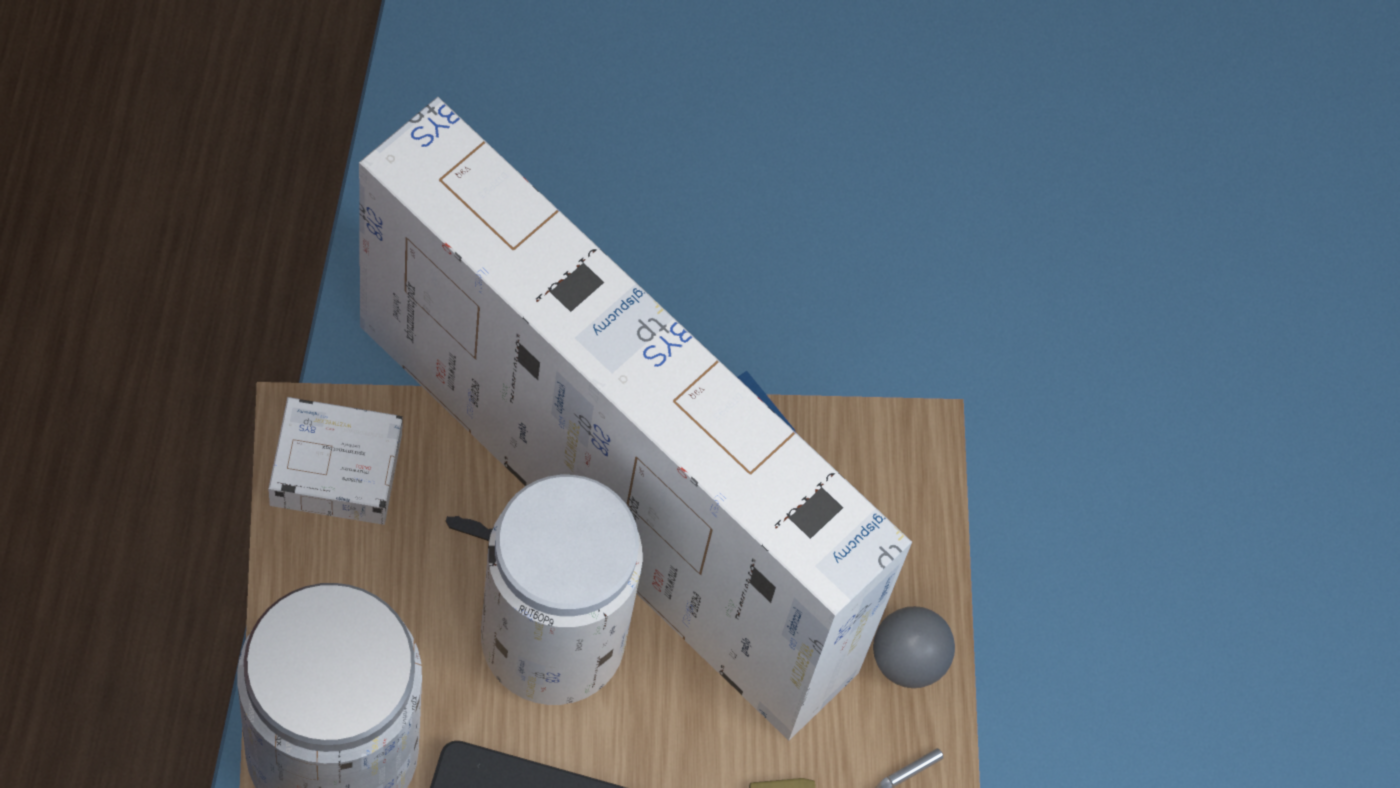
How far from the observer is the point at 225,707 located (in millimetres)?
2512

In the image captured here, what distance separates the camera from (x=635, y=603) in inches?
73.17

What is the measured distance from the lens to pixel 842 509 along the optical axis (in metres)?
1.67

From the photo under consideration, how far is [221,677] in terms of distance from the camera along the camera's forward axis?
8.268ft

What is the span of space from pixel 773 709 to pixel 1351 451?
0.36 metres

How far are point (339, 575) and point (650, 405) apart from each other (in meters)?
0.25

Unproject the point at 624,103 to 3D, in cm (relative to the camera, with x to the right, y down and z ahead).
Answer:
(-4.2, -16.3, 197.3)

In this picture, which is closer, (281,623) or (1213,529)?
(281,623)

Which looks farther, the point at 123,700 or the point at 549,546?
the point at 123,700

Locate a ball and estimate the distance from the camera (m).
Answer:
(914, 647), 1.818 m

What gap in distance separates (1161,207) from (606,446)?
412 millimetres

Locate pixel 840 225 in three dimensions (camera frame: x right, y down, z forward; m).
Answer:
(0.078, -0.094, 1.955)

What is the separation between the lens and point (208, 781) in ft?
8.17

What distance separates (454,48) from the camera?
6.488ft

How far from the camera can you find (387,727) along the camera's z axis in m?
1.68

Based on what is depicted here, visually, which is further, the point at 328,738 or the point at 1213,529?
the point at 1213,529

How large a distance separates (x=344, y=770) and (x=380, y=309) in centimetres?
27.8

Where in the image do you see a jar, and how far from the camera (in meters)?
(560,589), 1.699 meters

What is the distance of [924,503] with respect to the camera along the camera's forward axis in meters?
1.90
